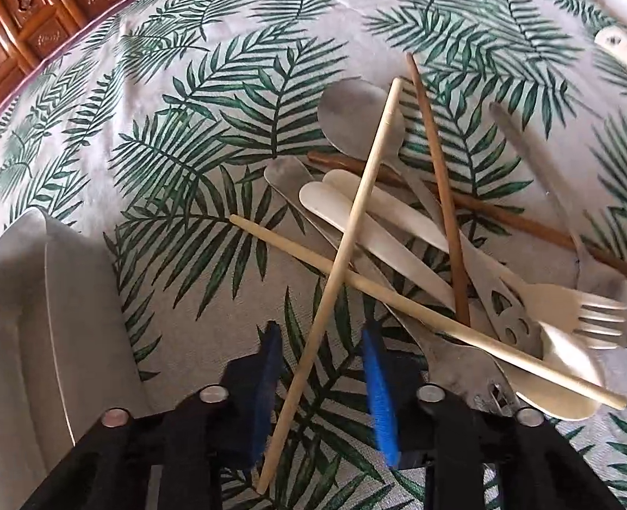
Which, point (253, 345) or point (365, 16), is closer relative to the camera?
point (253, 345)

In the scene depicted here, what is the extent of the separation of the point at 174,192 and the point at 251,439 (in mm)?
150

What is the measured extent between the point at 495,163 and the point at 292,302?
0.120m

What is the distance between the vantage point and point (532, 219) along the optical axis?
0.436 ft

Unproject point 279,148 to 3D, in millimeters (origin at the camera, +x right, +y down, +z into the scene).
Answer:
(-19, -57, 173)

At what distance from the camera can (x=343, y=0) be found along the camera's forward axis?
223mm

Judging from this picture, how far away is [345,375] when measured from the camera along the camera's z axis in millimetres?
127

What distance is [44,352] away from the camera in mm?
157

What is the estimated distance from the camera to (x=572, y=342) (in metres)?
0.100

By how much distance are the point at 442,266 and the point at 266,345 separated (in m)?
0.080

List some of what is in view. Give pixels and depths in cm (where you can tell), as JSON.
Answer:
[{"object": "pale chopstick", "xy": [350, 225], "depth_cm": 13.2}, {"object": "grey utensil tray", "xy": [35, 313]}]

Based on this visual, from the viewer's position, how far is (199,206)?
0.170 metres

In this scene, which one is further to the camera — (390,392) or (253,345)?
(253,345)

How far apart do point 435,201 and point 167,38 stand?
298 millimetres

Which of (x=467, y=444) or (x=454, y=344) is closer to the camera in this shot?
(x=467, y=444)

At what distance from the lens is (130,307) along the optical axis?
0.515 ft

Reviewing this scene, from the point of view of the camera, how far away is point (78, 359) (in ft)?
0.347

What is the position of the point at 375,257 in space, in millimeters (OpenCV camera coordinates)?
(26, 1, 138)
